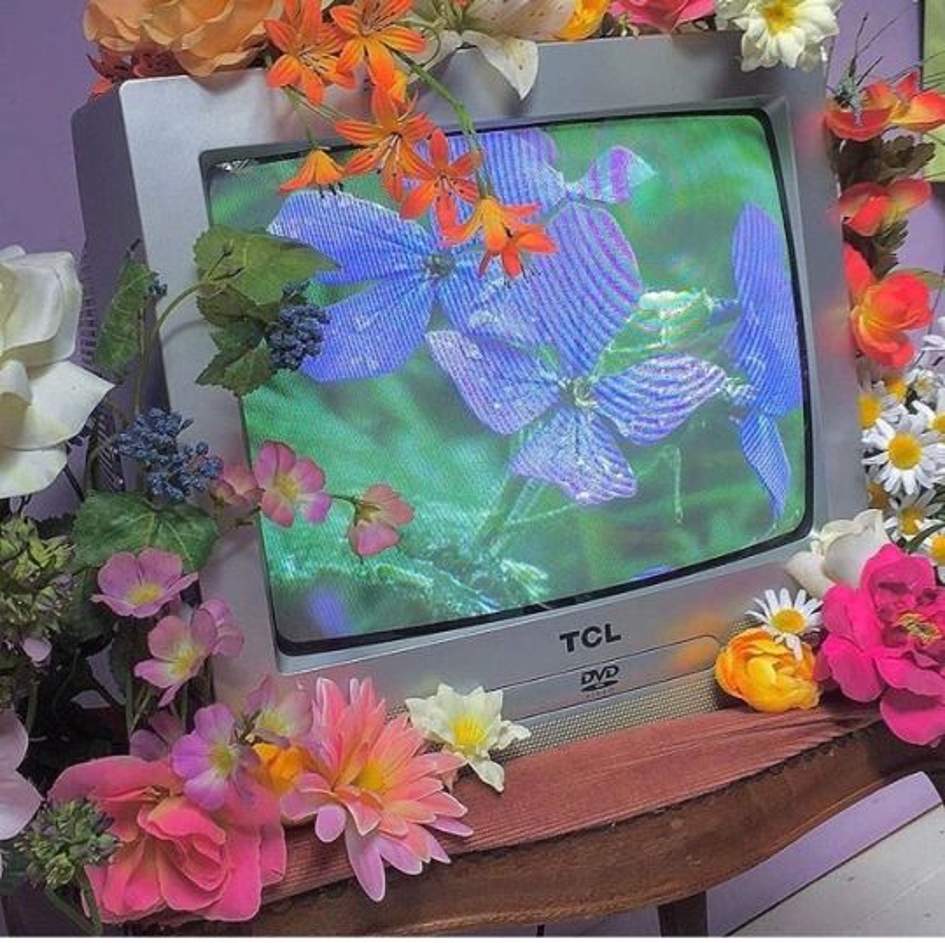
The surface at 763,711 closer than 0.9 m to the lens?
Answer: No.
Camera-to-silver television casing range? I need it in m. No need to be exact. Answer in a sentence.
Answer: The silver television casing is at a depth of 1.17 m.
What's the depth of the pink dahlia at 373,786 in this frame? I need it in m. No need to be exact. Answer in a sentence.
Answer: The distance between the lens and the pink dahlia at 373,786 is 1.06 m.
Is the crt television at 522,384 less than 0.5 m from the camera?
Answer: No.
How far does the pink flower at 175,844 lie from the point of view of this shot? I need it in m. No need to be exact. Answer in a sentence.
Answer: The pink flower at 175,844 lies at roughly 1.01 m from the camera.
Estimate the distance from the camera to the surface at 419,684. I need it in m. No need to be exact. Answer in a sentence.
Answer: From the lens, the surface at 419,684 is about 1.14 m away.
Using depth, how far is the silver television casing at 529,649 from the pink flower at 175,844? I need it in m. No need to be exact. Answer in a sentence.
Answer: The straight-line distance between the silver television casing at 529,649 and the pink flower at 175,844 is 0.26 m.
